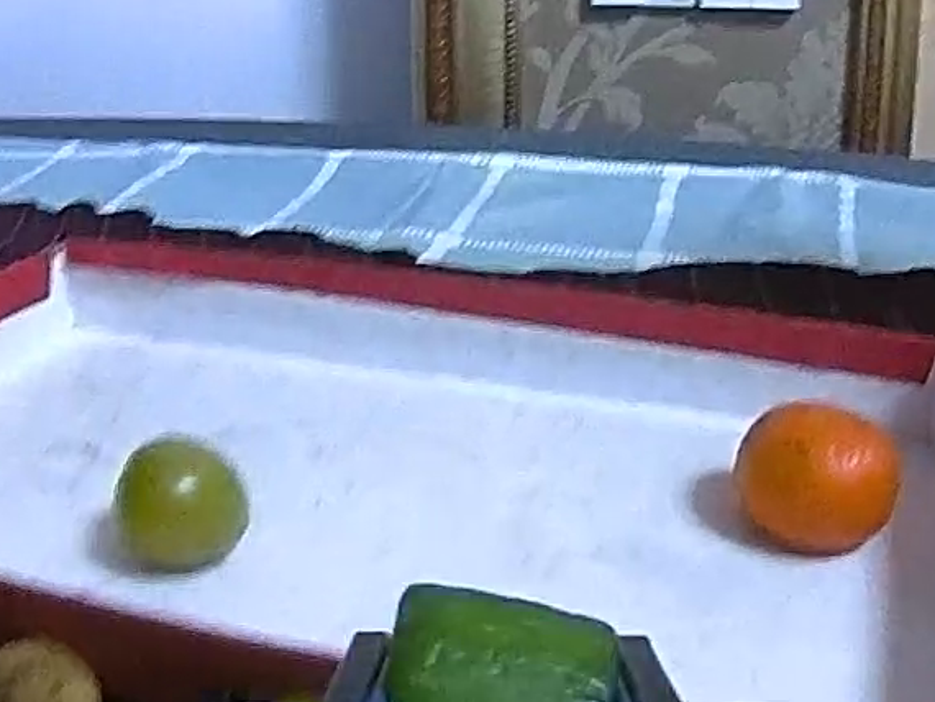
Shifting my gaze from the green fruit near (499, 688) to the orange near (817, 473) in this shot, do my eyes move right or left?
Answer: Right
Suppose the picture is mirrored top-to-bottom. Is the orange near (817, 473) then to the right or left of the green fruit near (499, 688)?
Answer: Right
